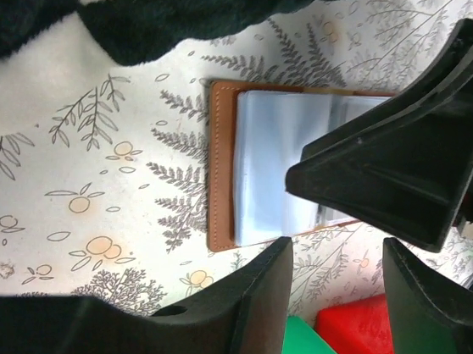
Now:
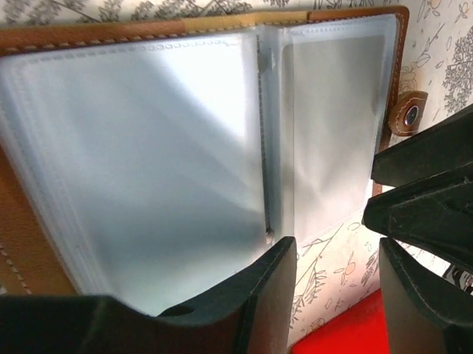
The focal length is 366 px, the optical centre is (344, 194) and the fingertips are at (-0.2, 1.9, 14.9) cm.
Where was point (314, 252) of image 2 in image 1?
[341, 238]
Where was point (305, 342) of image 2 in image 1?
[329, 310]
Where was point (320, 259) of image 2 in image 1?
[345, 245]
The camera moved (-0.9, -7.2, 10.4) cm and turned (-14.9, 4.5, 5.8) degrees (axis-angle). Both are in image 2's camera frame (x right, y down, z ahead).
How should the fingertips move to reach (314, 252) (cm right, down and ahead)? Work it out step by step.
Same point in image 1: (341, 238)
Lens distortion: small
Corrected for the turn = (341, 238) rotated by (14.9, -4.5, -5.8) degrees = (312, 144)
Disparity in y = 144 - 252 = -108 px
Pixels from centre = 144 - 194 = -50 px
Depth = (focal length * move down - pixels from centre * move ahead) / disparity = (366 * (-7.2) - (-50) * 10.4) / (-108) = (-2635.2 - (-520)) / (-108) = -2115.2 / (-108) = 19.6 cm
Right of the camera = (x - centre x) * depth / focal length = (314 - 344) * 19.6 / 366 = -1.6 cm
Down from the camera = (y - centre y) * depth / focal length = (252 - 194) * 19.6 / 366 = 3.1 cm
From the fingertips = (right, down, depth) - fingertips = (-1.6, 3.1, 19.6) - (-0.2, 1.9, 14.9) = (-1.4, 1.2, 4.7) cm
Between the fingers? no
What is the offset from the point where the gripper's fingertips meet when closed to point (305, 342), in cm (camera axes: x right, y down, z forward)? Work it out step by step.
Same point in image 1: (329, 310)
Lens distortion: small
Corrected for the turn = (329, 310) rotated by (14.9, -4.5, -5.8) degrees = (308, 214)
Disparity in y = 214 - 342 = -128 px
Pixels from centre = 214 - 194 = 20 px
Depth = (focal length * move down - pixels from centre * move ahead) / disparity = (366 * (-7.2) - 20 * 10.4) / (-128) = (-2635.2 - 208) / (-128) = -2843.2 / (-128) = 22.2 cm
Right of the camera = (x - centre x) * depth / focal length = (305 - 344) * 22.2 / 366 = -2.4 cm
Down from the camera = (y - centre y) * depth / focal length = (342 - 194) * 22.2 / 366 = 9.0 cm
From the fingertips = (right, down, depth) - fingertips = (-2.4, 9.0, 22.2) - (-0.2, 1.9, 14.9) = (-2.2, 7.1, 7.3) cm
Between the fingers? no
